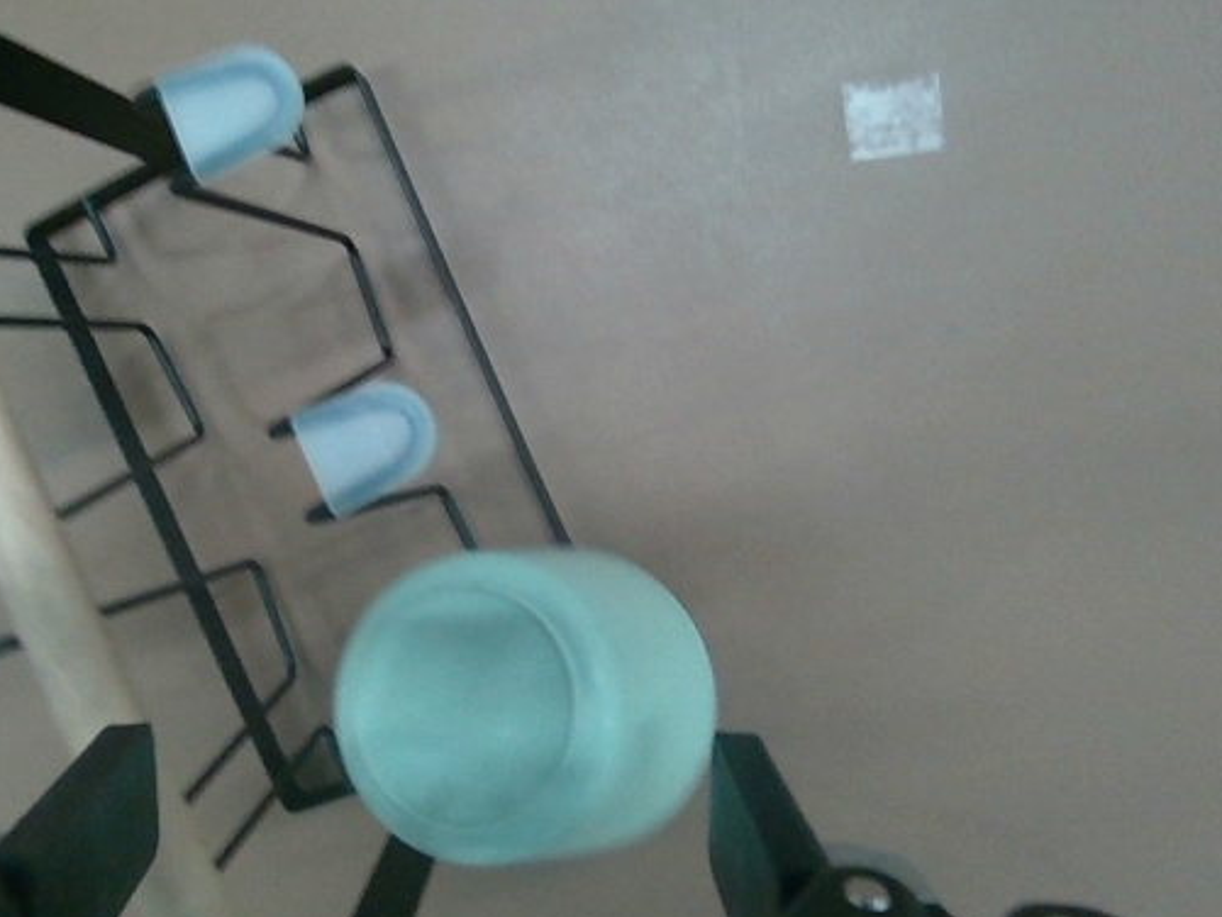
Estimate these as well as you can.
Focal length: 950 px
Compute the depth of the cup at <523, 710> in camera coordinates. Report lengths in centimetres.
Looks like 19.8 cm.
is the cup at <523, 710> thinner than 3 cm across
No.
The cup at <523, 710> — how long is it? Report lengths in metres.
0.096 m, roughly.
